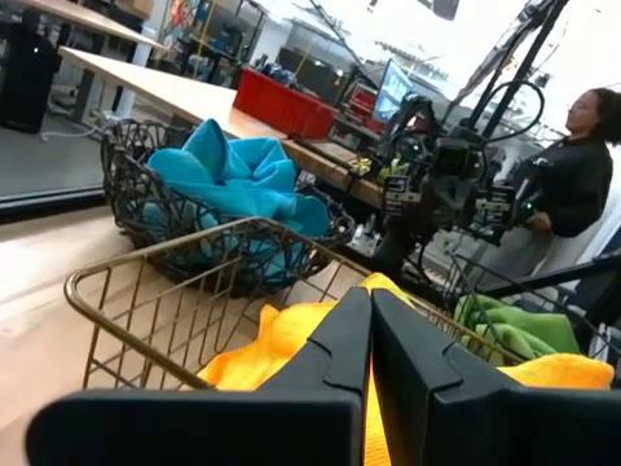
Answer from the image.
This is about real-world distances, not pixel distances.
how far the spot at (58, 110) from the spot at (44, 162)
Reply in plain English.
Roughly 46.0 inches in a straight line.

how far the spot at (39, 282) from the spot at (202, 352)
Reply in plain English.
Roughly 5.9 inches in a straight line.

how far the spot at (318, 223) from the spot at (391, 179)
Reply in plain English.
Roughly 5.9 inches in a straight line.

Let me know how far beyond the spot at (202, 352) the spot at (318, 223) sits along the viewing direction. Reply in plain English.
Around 6.0 inches, I think.

